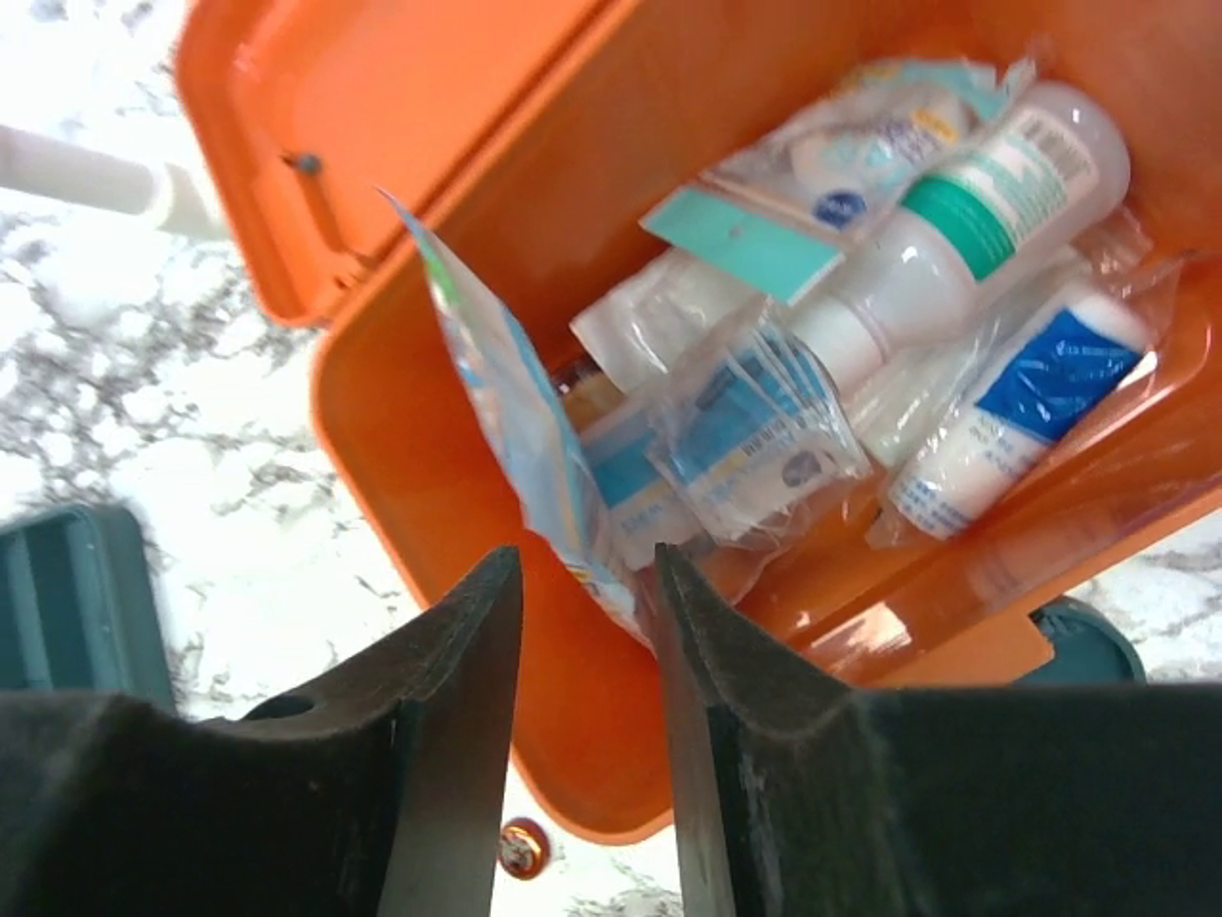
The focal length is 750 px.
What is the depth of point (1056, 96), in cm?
20.0
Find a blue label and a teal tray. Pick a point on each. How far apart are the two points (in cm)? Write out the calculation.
Blue label: at (1066, 367), depth ≈ 20.8 cm
Teal tray: at (79, 612), depth ≈ 46.7 cm
Gap in the image plane ≈ 48.0 cm
Depth gap = 46.7 − 20.8 = 25.9 cm
Total distance = √(gap in the image plane² + depth gap²) = √(48.0² + 25.9²) = 54.5 cm
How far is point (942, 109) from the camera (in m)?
0.20
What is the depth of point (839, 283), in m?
0.21
